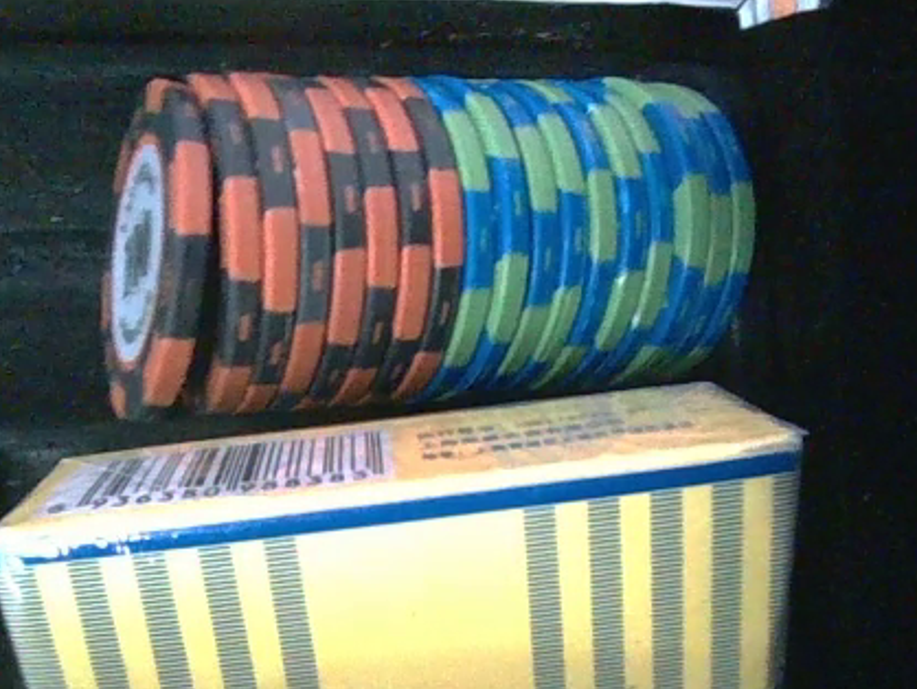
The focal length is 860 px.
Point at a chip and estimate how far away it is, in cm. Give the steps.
Location: (152, 284)
Opposite edges: (139, 417), (176, 83)
Span in pixels = sqrt((176 - 139)**2 + (417 - 83)**2) = 336 px
Actual span ~ 3.7 cm
Depth = focal length * actual span / span in pixels = 860 * 3.7 / 336 = 9.5 cm
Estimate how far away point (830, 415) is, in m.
0.11
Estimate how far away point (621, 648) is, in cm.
7.1
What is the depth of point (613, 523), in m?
0.07
